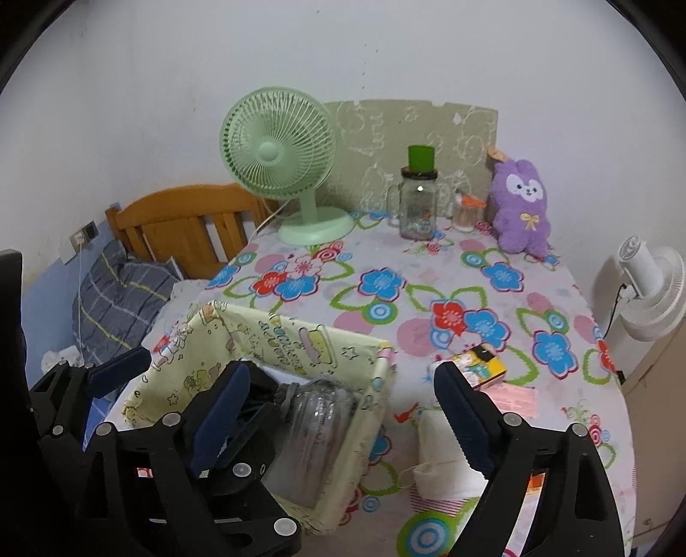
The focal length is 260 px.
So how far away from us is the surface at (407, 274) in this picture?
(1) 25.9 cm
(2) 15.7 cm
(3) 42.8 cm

(3) 42.8 cm

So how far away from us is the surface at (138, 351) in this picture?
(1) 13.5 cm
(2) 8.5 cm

(1) 13.5 cm

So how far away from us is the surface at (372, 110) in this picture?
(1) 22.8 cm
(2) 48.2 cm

(2) 48.2 cm

